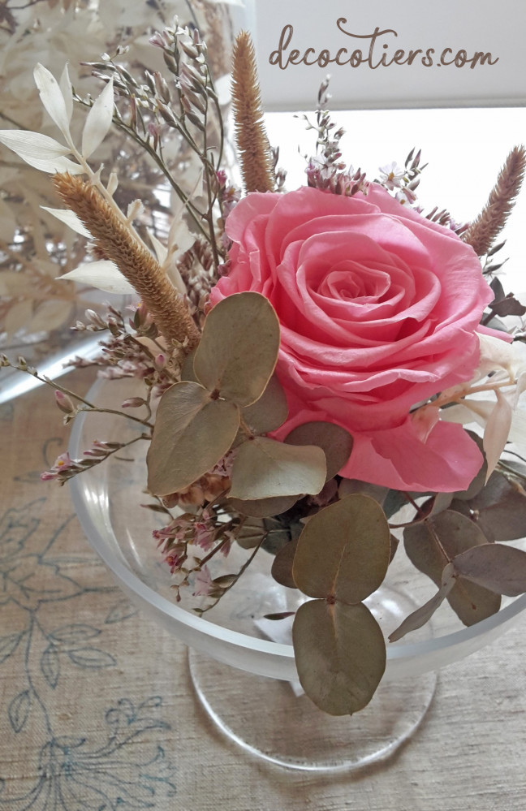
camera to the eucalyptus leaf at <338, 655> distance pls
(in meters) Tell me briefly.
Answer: Roughly 0.232 metres from the viewpoint.
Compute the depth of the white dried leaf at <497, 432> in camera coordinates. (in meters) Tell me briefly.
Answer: It's roughly 0.231 metres from the lens.
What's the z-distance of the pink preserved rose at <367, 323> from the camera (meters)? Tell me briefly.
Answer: The camera is 0.221 metres from the pink preserved rose at <367, 323>.
